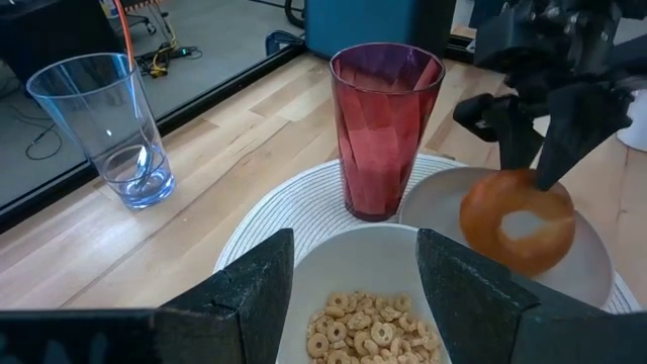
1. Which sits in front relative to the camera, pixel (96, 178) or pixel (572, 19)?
pixel (572, 19)
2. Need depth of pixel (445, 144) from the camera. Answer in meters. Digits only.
0.44
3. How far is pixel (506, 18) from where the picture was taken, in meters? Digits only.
0.26
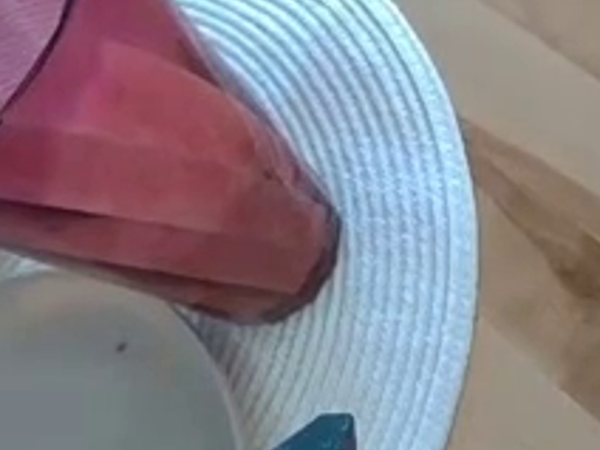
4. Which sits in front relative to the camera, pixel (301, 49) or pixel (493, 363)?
pixel (493, 363)
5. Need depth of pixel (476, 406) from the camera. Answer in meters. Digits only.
0.29
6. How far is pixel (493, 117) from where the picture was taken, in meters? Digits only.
0.33
